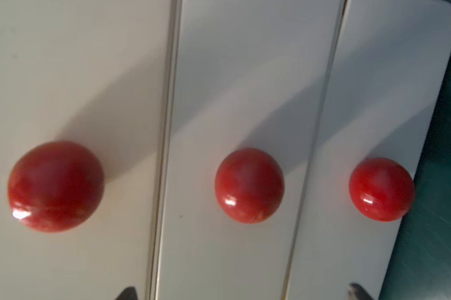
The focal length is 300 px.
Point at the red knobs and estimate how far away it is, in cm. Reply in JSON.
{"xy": [249, 190], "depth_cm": 12.5}
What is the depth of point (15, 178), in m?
0.103
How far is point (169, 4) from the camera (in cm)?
11.4
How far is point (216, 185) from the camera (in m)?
0.134
